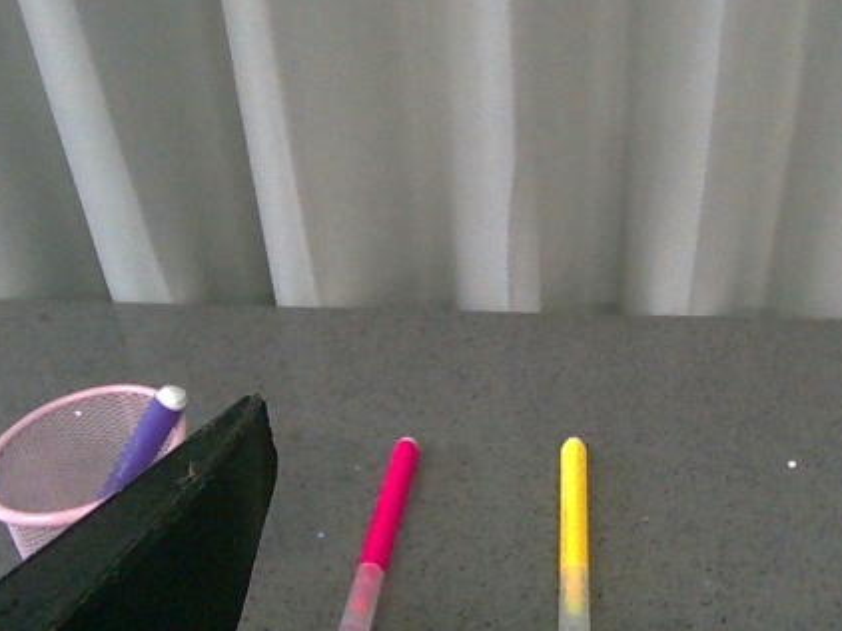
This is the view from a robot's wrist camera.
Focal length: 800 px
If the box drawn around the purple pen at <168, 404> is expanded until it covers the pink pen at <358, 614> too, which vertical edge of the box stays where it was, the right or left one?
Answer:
left
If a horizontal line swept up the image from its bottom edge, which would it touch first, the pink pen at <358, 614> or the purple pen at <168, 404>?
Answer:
the pink pen
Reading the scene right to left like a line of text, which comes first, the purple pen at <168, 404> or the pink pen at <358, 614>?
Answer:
the pink pen
